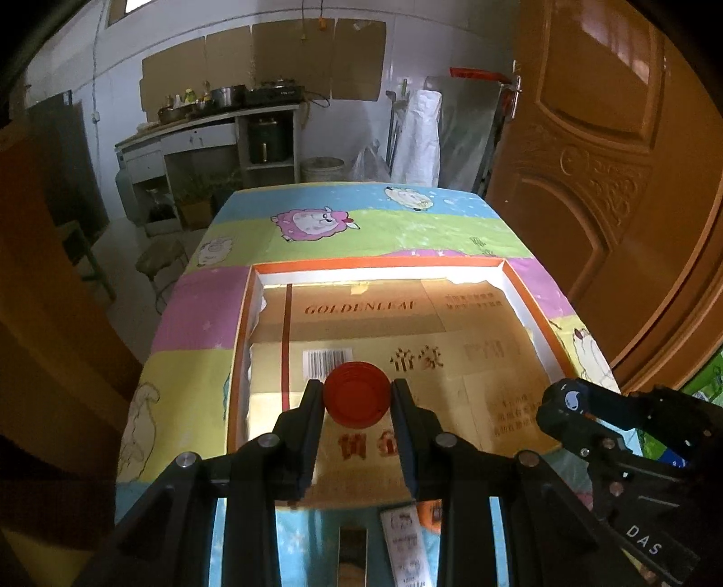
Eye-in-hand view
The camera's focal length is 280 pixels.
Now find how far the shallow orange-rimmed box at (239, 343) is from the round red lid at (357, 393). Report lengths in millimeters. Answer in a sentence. From the round red lid at (357, 393) to the shallow orange-rimmed box at (239, 343) it is 136 mm.
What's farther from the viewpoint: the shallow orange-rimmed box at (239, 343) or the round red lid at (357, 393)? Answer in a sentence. Comparing how far the shallow orange-rimmed box at (239, 343) and the round red lid at (357, 393) are from the camera, the farther is the shallow orange-rimmed box.
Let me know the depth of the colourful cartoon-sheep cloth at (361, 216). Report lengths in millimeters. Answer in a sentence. The distance between the lens and the colourful cartoon-sheep cloth at (361, 216) is 417 mm.
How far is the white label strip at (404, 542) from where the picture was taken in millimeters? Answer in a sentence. The camera sees the white label strip at (404, 542) at a depth of 135 mm.
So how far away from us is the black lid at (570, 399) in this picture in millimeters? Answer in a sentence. From the lens, the black lid at (570, 399) is about 117 mm away.
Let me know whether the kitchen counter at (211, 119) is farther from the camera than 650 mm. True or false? True.
